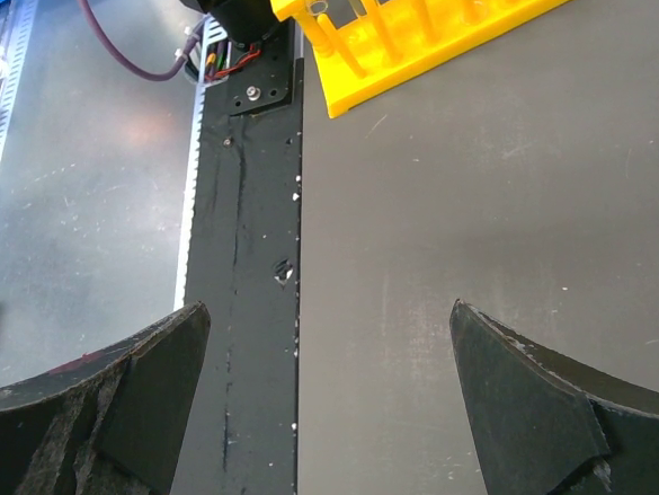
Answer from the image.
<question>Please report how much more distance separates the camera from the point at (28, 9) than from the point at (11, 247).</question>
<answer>Looks like 0.16 meters.</answer>
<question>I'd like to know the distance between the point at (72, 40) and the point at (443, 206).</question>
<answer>approx 0.59 meters</answer>
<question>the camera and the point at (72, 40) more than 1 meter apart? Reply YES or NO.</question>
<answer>NO</answer>
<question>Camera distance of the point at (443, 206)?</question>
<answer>It's about 0.32 meters away.</answer>
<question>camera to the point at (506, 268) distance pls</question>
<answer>About 0.29 meters.</answer>
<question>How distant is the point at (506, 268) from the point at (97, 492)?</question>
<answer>Approximately 0.27 meters.</answer>
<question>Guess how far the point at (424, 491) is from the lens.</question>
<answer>Somewhere near 0.28 meters.</answer>
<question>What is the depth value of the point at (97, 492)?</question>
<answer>It's roughly 0.08 meters from the lens.</answer>
